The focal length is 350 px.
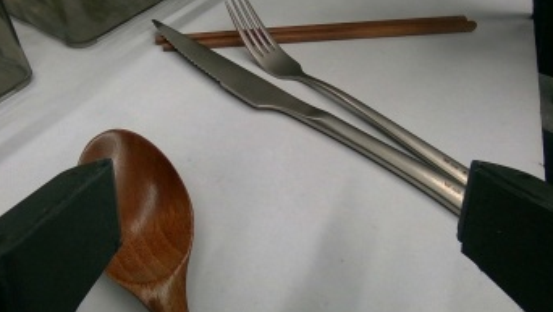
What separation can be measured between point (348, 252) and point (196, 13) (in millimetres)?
194

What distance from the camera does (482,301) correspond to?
145 mm

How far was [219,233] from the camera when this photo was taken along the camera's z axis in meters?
0.144

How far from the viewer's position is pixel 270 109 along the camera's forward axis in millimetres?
194

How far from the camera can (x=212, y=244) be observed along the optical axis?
14.0cm

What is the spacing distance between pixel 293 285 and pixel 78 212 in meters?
0.093

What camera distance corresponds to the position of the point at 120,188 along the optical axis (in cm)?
13.5

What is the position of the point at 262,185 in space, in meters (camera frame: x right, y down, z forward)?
(-0.007, 0.013, 0.163)

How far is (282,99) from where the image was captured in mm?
197

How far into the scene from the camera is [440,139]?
20.4cm

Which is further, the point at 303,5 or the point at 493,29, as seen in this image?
the point at 493,29

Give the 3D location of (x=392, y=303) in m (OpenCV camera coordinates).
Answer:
(0.044, 0.057, 0.138)

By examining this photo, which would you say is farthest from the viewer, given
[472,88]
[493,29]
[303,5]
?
[493,29]

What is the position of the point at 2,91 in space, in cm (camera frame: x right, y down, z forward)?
(-13.6, -3.2, 16.5)

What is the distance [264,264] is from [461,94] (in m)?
0.179

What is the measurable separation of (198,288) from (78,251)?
0.233ft

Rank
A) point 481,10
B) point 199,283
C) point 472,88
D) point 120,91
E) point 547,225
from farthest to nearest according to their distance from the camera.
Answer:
point 481,10, point 472,88, point 120,91, point 199,283, point 547,225

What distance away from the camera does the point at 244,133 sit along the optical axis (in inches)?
7.14

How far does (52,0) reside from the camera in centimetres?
18.2

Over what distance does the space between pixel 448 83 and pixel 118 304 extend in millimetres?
233

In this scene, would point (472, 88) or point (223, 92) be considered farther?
point (472, 88)

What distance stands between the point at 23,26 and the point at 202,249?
187 millimetres

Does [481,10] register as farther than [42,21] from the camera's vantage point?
Yes
